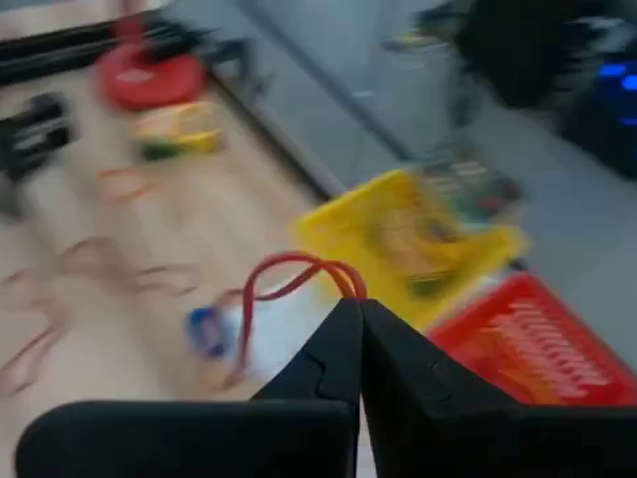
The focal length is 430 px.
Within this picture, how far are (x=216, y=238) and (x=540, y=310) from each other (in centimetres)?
35.4

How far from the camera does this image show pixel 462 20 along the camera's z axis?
234.9 cm

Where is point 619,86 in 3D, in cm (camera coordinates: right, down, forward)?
(138.4, -70.0, 193.8)

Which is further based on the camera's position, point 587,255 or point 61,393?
point 587,255

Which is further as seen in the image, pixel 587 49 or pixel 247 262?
pixel 587 49

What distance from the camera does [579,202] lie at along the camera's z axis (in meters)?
1.900

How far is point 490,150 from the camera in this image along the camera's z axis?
201.3 cm

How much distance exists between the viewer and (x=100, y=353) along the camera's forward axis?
1.378 ft

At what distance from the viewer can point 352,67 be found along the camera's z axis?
222.2cm

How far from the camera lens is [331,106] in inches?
79.05

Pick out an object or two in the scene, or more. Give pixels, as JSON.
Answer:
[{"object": "red rubber band", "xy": [288, 287]}]

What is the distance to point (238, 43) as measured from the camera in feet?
2.231

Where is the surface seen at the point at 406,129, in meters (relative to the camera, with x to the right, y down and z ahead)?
(0.414, -0.513, 2.006)

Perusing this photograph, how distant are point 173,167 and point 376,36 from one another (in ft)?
7.223

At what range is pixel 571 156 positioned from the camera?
2089 millimetres

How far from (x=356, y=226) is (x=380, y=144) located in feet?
5.344

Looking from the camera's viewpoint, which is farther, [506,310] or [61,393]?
[61,393]

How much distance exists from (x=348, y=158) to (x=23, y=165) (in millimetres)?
1524
